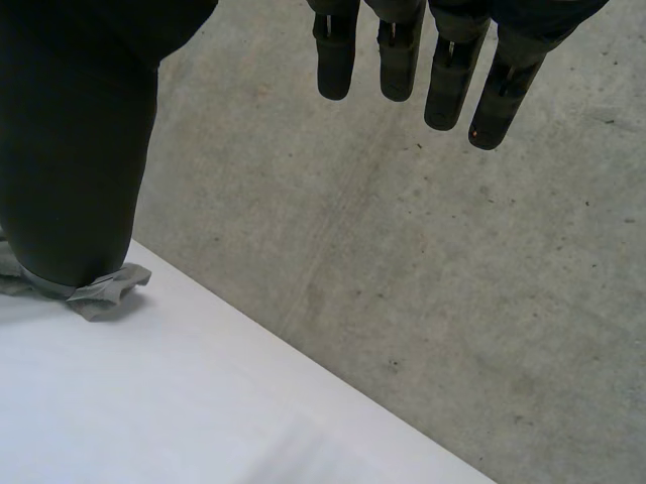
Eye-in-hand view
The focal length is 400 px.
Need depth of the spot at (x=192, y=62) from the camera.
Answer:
approx. 839 millimeters
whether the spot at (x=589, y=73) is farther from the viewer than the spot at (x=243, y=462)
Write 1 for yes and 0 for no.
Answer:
1
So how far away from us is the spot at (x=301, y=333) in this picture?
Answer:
approx. 744 millimeters
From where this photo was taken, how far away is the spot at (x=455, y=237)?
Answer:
approx. 649 millimeters
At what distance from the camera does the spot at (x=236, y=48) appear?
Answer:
approx. 800 millimeters
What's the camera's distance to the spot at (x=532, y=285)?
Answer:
approx. 608 millimeters
